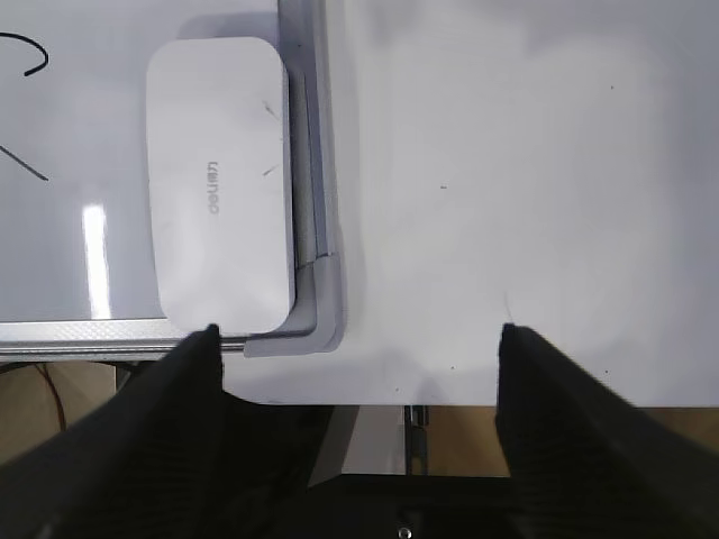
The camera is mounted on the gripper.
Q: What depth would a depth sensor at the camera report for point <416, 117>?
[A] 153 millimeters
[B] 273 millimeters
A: [B] 273 millimeters
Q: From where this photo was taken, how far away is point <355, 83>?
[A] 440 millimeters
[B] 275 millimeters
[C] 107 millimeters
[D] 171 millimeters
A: [B] 275 millimeters
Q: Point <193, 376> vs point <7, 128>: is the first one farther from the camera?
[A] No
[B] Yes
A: [A] No
